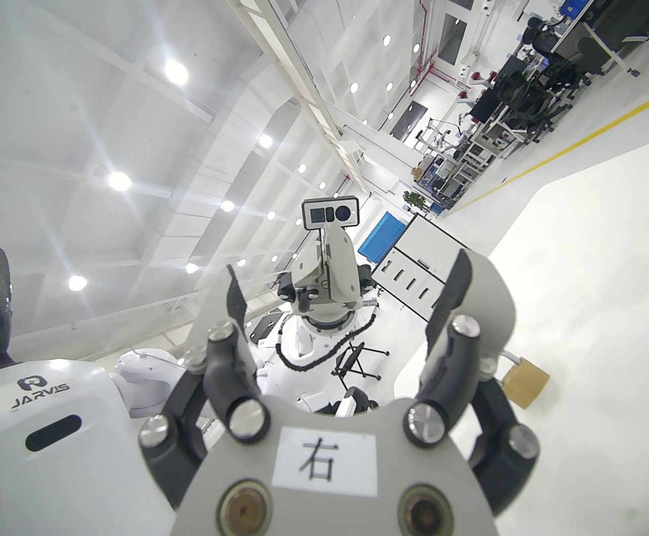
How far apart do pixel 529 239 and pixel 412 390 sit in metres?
0.379

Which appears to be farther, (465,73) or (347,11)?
(465,73)

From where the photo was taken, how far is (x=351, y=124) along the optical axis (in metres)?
5.145

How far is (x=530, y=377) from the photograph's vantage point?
0.235 m

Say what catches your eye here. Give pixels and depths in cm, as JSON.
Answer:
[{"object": "brass padlock", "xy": [526, 379], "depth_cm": 23.6}, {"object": "white table", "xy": [583, 264], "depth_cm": 28.4}]

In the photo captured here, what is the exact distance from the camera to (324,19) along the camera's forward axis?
10.800 feet

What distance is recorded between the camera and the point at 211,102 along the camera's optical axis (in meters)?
2.970

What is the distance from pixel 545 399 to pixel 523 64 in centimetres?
534.1

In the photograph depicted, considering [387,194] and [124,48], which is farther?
[387,194]

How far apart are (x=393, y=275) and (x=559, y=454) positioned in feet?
6.434

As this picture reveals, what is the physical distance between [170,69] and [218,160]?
1172 mm

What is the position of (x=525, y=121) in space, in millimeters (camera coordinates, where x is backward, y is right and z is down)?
(-3712, 3092, -2093)

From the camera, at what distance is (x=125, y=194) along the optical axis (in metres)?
2.749

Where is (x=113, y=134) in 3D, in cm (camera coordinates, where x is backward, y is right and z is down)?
(-230.9, -225.6, -122.2)

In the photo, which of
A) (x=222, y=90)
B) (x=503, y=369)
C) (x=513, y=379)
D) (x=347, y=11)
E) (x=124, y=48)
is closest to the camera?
(x=513, y=379)

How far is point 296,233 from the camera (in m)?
6.279

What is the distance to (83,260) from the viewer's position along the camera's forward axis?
8.938ft

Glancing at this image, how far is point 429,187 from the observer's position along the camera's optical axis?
5548mm
